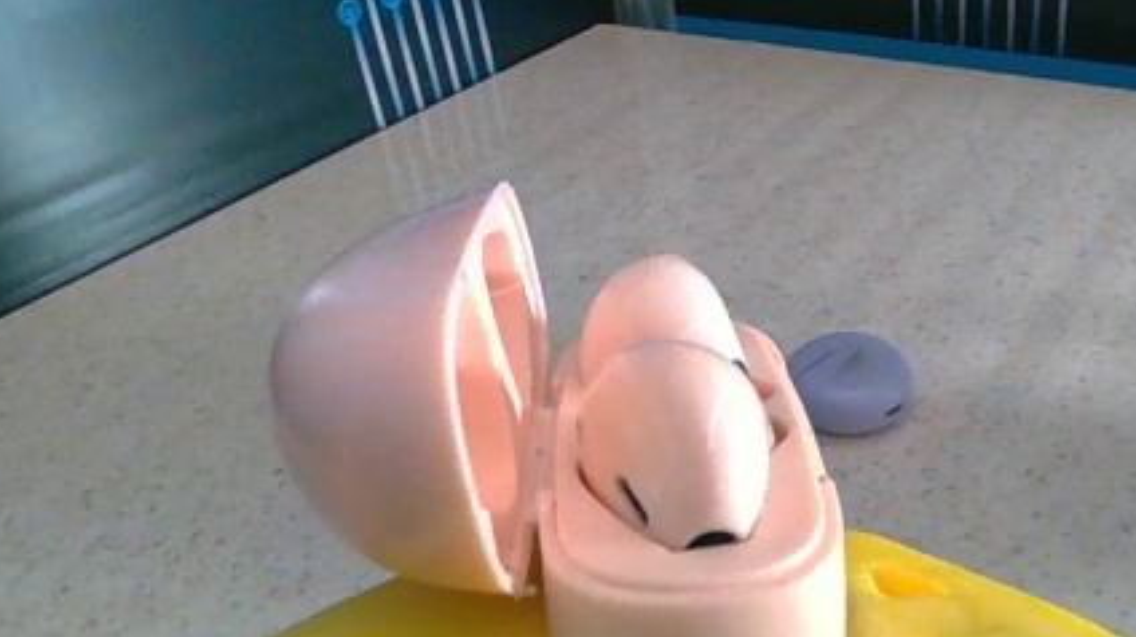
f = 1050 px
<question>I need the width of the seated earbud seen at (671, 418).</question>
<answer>Around 0.013 meters.</answer>
